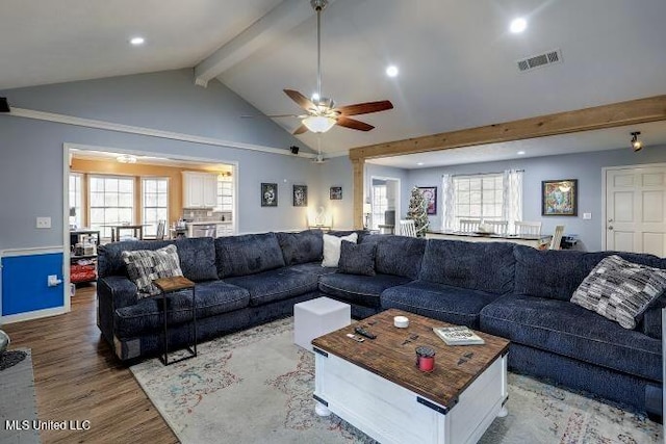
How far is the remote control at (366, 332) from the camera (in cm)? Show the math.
Edge pixels: (354, 327), (376, 338)
Actual span across the line of sight ≈ 16.3 cm
Span in pixels = √((376 − 354)² + (338 − 327)²) = 25 px
Focal length ≈ 330 px
Depth = focal length × actual span / span in pixels = 330 × 16.3 / 25 = 215.2 cm
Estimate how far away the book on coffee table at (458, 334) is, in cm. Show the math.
Edge pixels: (433, 328), (484, 343)
Actual span across the line of sight ≈ 35.0 cm
Span in pixels = √((484 − 433)² + (343 − 328)²) = 53 px
Depth = focal length × actual span / span in pixels = 330 × 35.0 / 53 = 217.9 cm
